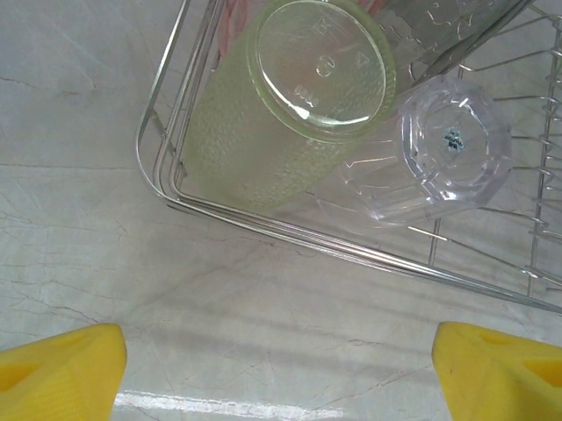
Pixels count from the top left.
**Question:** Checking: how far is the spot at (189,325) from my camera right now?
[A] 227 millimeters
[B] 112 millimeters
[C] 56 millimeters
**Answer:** [A] 227 millimeters

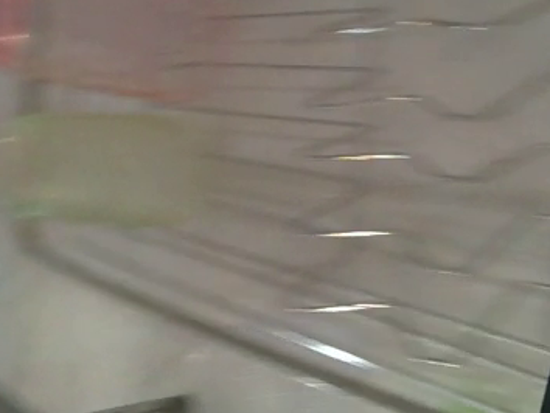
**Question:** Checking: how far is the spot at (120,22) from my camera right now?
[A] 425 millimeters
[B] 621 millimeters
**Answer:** [A] 425 millimeters

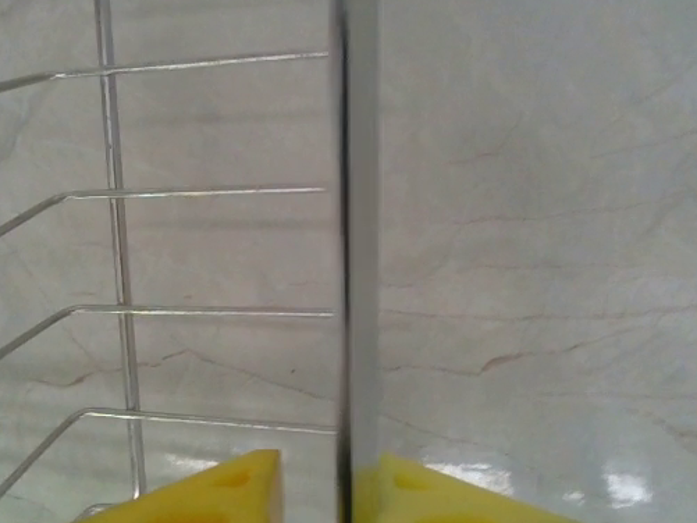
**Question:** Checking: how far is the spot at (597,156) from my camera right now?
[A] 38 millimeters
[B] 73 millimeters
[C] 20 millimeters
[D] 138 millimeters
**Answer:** [D] 138 millimeters

